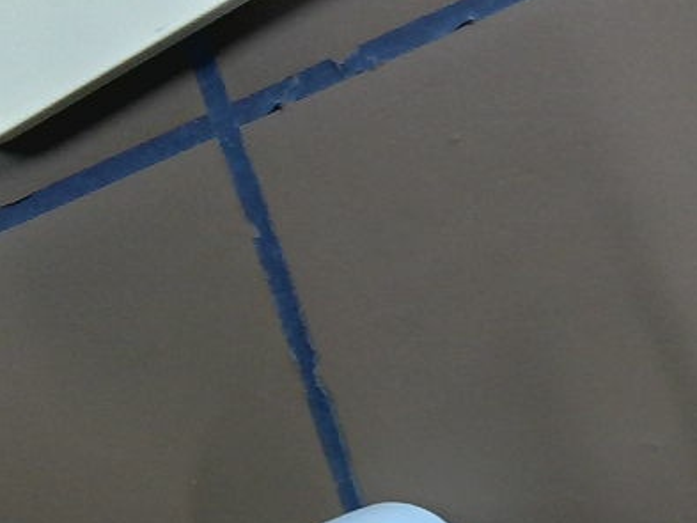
Depth estimate for pixel (453, 298), please. Round it. Don't use digits.
=> Twenty-nine centimetres.
At what distance from the camera does pixel (369, 279) appear? Round it. Don't use digits.
=> Thirty centimetres.
depth from camera for pixel (646, 435)
Round it. Don't use digits.
=> Twenty-seven centimetres.
Please determine how far apart pixel (646, 435) and pixel (117, 421) are. Round it. Don't use digits.
=> Twenty centimetres.
For this image, determine the depth of pixel (660, 29). Round it. Don't use digits.
=> Twenty-eight centimetres.
closer to camera: pixel (405, 515) or pixel (117, 421)?
=> Pixel (405, 515).
